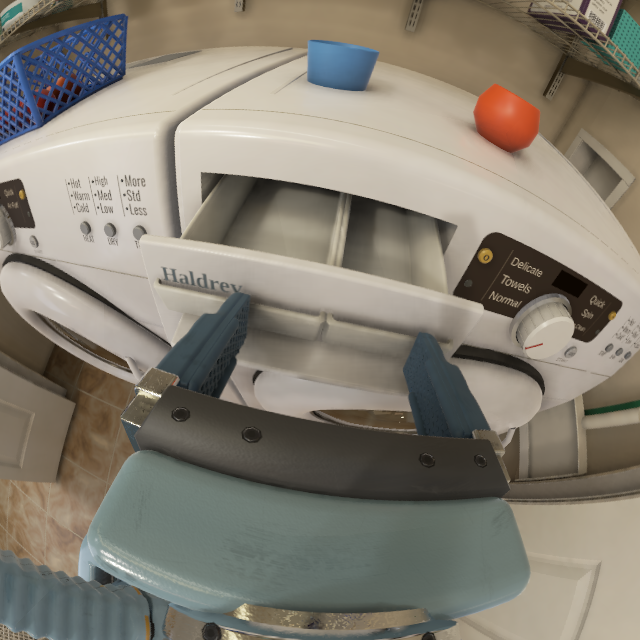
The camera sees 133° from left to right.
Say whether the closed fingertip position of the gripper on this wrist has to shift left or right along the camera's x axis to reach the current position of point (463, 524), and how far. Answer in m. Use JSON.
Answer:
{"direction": "right", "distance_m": 0.024}

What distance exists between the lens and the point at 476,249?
0.194 m

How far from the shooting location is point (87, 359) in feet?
1.938

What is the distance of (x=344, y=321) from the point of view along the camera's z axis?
0.516ft

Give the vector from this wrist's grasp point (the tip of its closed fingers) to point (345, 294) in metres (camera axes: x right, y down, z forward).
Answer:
(0.007, -0.022, -0.010)

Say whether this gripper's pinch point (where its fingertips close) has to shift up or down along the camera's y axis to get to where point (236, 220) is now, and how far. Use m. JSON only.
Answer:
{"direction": "up", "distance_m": 0.108}

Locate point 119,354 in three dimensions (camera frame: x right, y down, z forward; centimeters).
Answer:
(-33.3, 5.7, 37.1)

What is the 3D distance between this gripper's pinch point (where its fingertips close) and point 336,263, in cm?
4.8

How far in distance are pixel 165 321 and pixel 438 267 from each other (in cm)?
20.5

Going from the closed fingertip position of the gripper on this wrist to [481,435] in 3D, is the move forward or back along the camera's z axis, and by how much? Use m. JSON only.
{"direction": "back", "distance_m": 0.074}

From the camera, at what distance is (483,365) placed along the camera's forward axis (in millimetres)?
272

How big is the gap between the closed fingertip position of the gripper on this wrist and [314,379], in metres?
0.030

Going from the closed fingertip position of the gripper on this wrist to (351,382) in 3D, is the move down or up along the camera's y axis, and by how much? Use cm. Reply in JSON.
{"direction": "down", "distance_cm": 2.9}

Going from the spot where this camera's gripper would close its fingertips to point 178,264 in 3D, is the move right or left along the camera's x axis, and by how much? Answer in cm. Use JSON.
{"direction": "left", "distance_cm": 8.7}

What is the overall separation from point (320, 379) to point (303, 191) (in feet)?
0.740

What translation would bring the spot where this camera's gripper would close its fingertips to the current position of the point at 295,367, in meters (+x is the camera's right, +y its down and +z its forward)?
(-0.021, 0.020, 0.009)

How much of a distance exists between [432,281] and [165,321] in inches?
7.95

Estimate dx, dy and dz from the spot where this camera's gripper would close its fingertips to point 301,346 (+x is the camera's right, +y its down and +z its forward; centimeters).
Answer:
(-1.8, 0.8, 1.6)

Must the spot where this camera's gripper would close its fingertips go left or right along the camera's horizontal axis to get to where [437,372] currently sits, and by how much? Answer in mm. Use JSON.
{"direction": "right", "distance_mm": 47}

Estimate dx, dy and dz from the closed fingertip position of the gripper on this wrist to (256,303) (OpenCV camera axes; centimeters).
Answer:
(-4.3, -1.8, 0.2)
